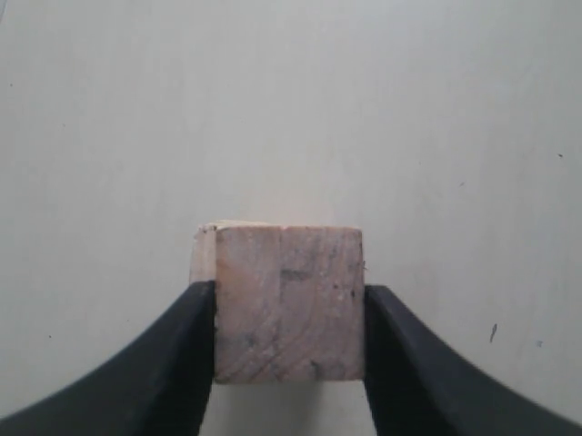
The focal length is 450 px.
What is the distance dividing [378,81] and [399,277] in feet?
0.549

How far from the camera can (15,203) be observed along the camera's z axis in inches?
16.02

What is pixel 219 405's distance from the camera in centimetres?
6.5

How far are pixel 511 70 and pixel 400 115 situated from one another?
3.84 inches

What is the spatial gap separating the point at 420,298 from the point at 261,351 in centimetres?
28.8

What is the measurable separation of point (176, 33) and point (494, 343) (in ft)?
1.238

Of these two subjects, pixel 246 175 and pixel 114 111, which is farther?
pixel 114 111

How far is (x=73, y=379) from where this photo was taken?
0.367 meters

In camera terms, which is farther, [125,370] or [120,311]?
[120,311]

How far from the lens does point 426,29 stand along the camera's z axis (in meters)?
0.392

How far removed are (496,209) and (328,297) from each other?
0.931ft

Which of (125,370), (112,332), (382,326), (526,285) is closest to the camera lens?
(125,370)

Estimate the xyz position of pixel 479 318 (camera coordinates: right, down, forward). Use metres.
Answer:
(0.142, 0.090, 0.338)

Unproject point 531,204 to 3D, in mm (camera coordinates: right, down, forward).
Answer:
(188, 6, 351)

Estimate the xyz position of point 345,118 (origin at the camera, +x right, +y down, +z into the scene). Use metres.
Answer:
(0.048, -0.068, 0.384)

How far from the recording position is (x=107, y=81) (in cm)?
42.1

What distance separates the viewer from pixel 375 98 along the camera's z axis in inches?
15.14

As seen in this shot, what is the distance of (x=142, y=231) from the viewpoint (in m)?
0.385

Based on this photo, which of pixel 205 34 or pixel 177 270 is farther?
pixel 205 34

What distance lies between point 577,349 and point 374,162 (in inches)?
7.91

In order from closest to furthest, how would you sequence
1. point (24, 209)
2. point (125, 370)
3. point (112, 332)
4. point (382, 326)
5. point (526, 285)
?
point (125, 370) < point (382, 326) < point (526, 285) < point (112, 332) < point (24, 209)

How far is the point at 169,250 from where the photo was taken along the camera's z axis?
379 millimetres

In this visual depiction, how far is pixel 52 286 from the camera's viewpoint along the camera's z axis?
38.6cm
